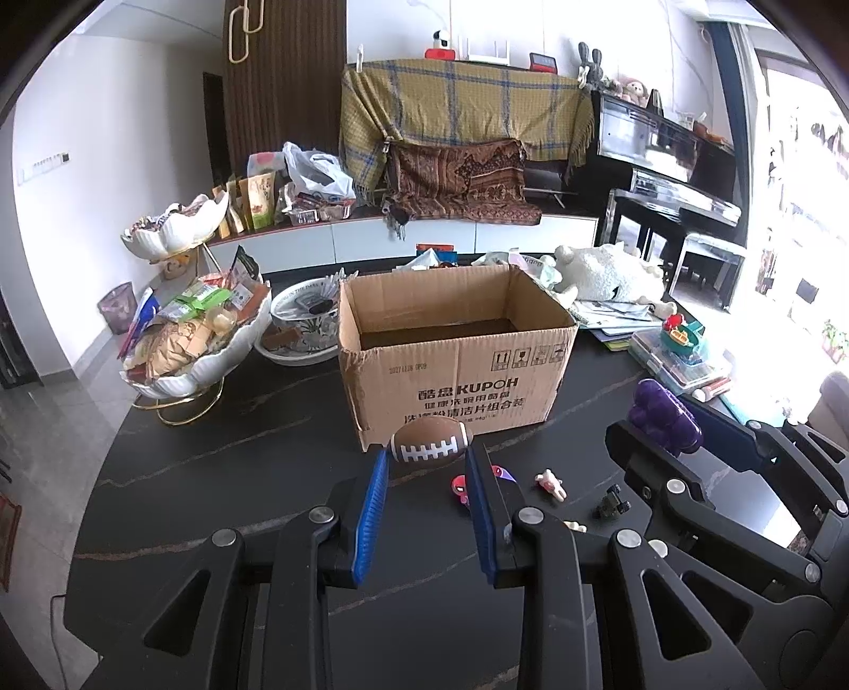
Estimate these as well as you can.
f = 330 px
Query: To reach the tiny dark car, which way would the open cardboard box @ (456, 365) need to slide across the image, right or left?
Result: right
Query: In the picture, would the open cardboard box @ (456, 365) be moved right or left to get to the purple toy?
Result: right
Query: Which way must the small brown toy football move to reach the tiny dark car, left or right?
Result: right
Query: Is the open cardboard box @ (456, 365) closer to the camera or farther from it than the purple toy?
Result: farther
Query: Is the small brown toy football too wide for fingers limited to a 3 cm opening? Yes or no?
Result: No
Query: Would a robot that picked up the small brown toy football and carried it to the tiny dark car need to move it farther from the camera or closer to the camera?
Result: farther
